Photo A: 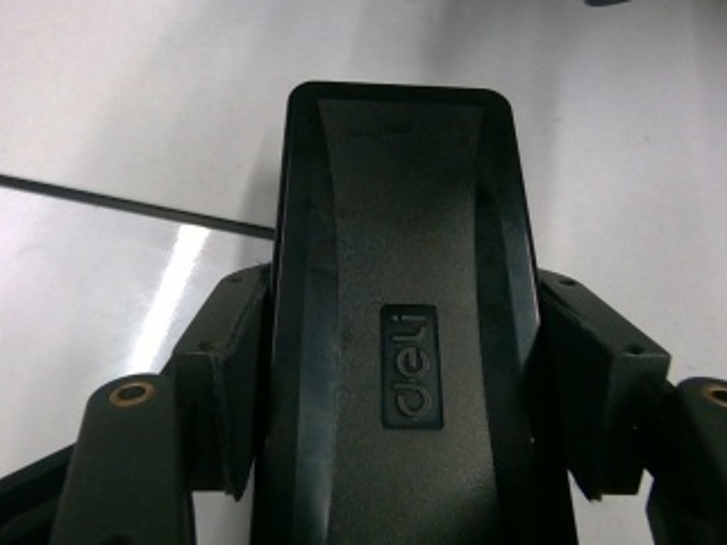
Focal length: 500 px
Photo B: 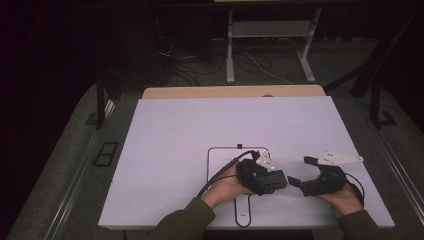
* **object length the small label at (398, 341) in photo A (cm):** 2
